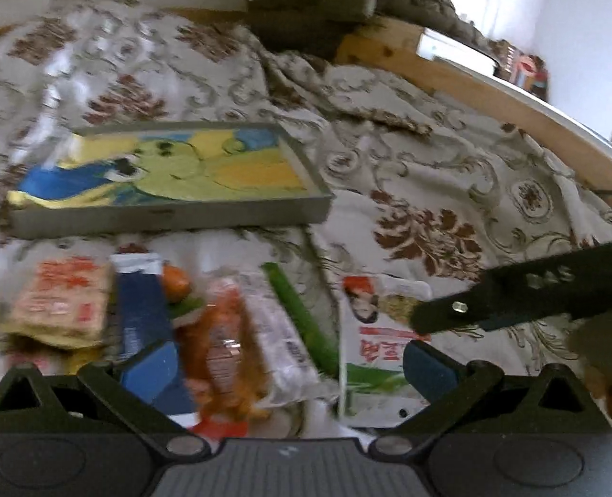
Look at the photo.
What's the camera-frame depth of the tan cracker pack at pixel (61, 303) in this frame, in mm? 211
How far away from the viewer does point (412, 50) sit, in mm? 677
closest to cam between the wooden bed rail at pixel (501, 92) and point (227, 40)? wooden bed rail at pixel (501, 92)
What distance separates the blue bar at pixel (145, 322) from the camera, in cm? 22.8
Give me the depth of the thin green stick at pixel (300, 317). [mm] 299
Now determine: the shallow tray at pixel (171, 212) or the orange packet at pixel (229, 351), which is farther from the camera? shallow tray
